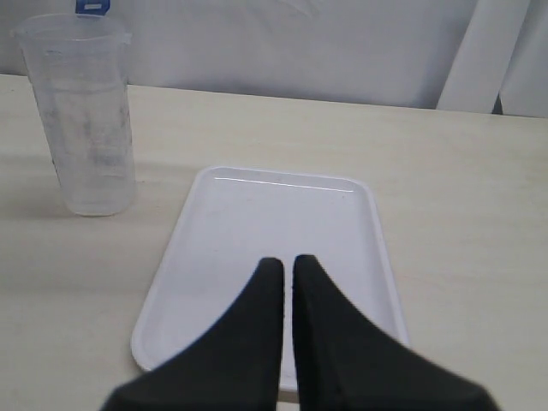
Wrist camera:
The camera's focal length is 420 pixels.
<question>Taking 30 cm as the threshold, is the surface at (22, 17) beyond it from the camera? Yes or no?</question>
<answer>yes</answer>
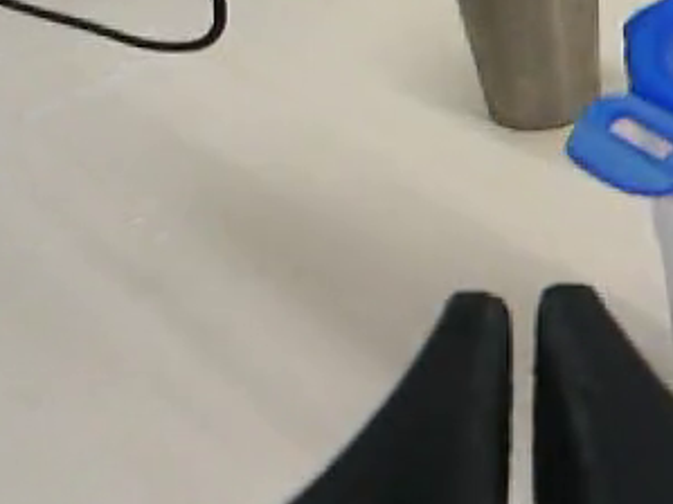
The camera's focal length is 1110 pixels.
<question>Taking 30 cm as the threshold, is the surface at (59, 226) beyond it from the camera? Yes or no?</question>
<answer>yes</answer>
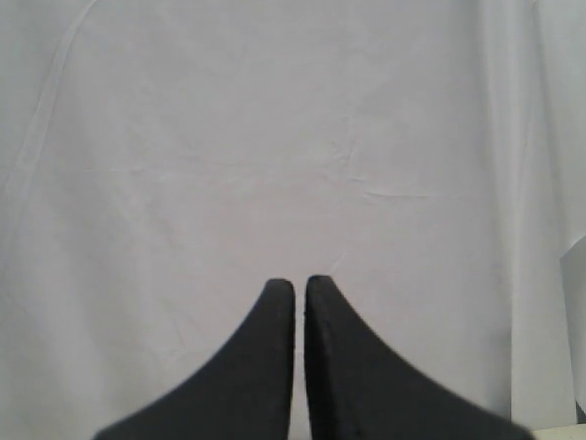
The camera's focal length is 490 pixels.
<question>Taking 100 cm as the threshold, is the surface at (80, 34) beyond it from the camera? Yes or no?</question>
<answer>no</answer>
